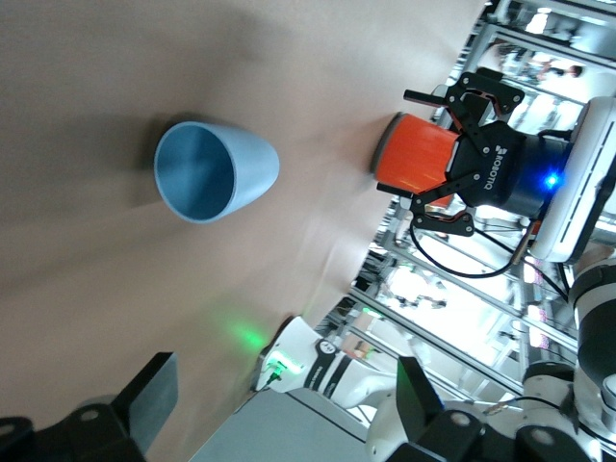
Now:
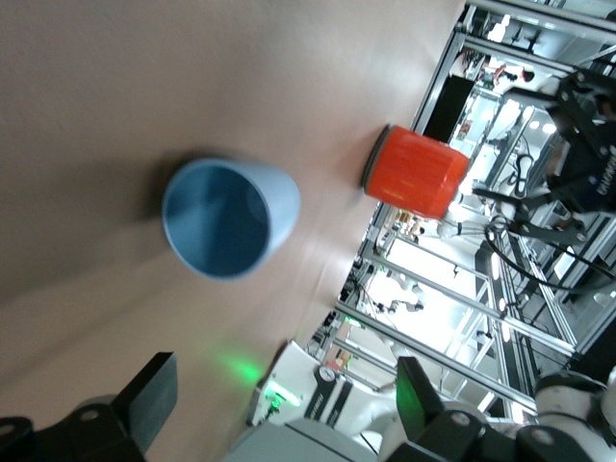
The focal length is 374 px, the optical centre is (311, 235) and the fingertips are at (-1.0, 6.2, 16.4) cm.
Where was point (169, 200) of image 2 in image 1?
[160, 154]
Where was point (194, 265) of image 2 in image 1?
[181, 213]
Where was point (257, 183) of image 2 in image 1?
[228, 144]
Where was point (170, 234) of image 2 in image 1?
[160, 184]
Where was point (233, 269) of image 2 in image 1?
[206, 216]
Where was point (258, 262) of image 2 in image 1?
[224, 214]
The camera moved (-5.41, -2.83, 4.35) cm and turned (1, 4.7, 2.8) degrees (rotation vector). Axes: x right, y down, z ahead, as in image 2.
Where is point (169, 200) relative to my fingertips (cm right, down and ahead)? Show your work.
Same point in image 1: (160, 154)
Lens distortion: small
Without the rotation = (160, 154) rotated by (-1, -4.7, -2.8) degrees = (120, 166)
Shift in x = 120 − 169 = -49 px
Pixels from centre = 120 − 311 = -191 px
Depth = (focal length × move right − pixels from centre × move ahead) ÷ shift = (374 × (-5.41) − (-191) × 4.35) ÷ (-49) = (-2023.34 − (-830.85)) ÷ (-49) = -1192.49 ÷ (-49) = 24.3 cm
Right of the camera = (x − centre x) × depth ÷ focal length = (169 − 311) × 24.3 ÷ 374 = -9.2 cm
Down from the camera = (y − centre y) × depth ÷ focal length = (200 − 235) × 24.3 ÷ 374 = -2.3 cm
From the fingertips = (right, down, depth) − fingertips = (-9.2, -2.3, 24.3) − (-1.0, 6.2, 16.4) = (-8.2, -8.5, 7.9) cm
Between the fingers? no
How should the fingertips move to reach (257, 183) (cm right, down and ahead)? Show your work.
Same point in image 1: (228, 144)
Lens distortion: small
Without the rotation = (228, 144) rotated by (-1, -4.7, -2.8) degrees = (191, 154)
Shift in x = 191 − 257 = -66 px
Pixels from centre = 191 − 311 = -120 px
Depth = (focal length × move right − pixels from centre × move ahead) ÷ shift = (374 × (-5.41) − (-120) × 4.35) ÷ (-66) = (-2023.34 − (-522)) ÷ (-66) = -1501.34 ÷ (-66) = 22.7 cm
Right of the camera = (x − centre x) × depth ÷ focal length = (257 − 311) × 22.7 ÷ 374 = -3.3 cm
Down from the camera = (y − centre y) × depth ÷ focal length = (183 − 235) × 22.7 ÷ 374 = -3.2 cm
From the fingertips = (right, down, depth) − fingertips = (-3.3, -3.2, 22.7) − (-1.0, 6.2, 16.4) = (-2.3, -9.4, 6.3) cm
Between the fingers? no
